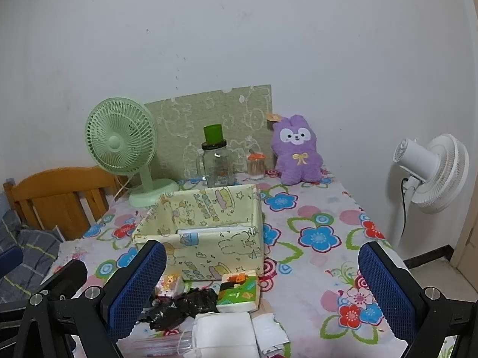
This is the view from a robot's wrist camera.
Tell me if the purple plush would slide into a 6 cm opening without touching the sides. No
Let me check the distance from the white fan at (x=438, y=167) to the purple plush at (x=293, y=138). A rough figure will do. The 3D distance between the white fan at (x=438, y=167) and the purple plush at (x=293, y=138) comes to 49 cm.
